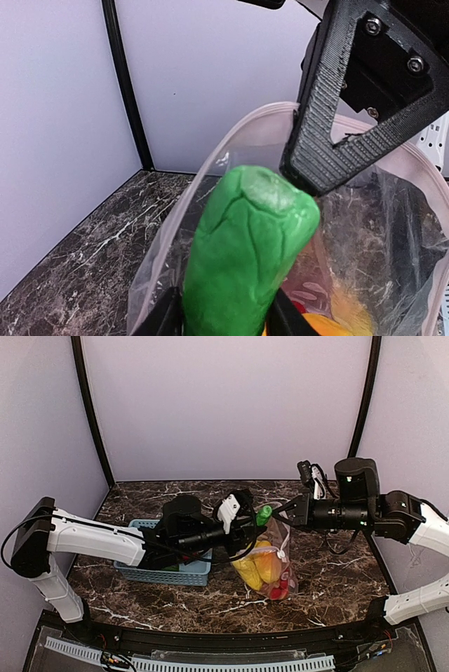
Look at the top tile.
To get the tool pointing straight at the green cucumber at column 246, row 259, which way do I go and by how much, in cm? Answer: 0.4 cm right, then 4.3 cm up.
